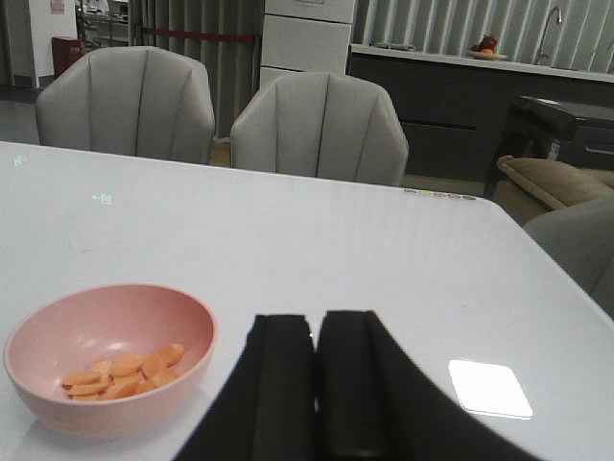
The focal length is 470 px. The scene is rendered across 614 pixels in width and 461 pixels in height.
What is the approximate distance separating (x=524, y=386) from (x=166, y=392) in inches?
12.13

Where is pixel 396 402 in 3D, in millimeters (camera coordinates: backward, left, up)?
(-81, -16, -31)

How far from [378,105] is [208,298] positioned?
947 millimetres

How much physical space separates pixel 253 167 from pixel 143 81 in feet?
1.411

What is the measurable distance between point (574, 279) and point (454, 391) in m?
0.452

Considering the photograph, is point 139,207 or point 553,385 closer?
point 553,385

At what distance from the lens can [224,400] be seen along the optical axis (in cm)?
8.4

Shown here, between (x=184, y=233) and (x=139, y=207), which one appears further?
(x=139, y=207)

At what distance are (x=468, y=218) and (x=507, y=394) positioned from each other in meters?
0.438

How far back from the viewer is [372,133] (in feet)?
4.228

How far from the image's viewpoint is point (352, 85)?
133.8cm

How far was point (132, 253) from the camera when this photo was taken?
1.842ft

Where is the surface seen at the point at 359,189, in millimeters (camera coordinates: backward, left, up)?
(-884, -103, 56)

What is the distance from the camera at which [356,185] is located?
902mm

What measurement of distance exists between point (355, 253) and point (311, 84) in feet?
2.727

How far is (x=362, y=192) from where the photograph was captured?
868mm

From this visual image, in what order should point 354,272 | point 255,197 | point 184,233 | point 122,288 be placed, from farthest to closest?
1. point 255,197
2. point 184,233
3. point 354,272
4. point 122,288

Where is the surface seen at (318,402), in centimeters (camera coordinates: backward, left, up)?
(-9.4, -0.3, -3.6)

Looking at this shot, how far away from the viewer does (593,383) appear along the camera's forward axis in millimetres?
434

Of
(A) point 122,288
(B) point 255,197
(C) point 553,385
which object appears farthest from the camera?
(B) point 255,197

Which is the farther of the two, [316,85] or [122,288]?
[316,85]

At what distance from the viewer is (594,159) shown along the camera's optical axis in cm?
165.0

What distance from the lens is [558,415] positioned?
39.1 cm
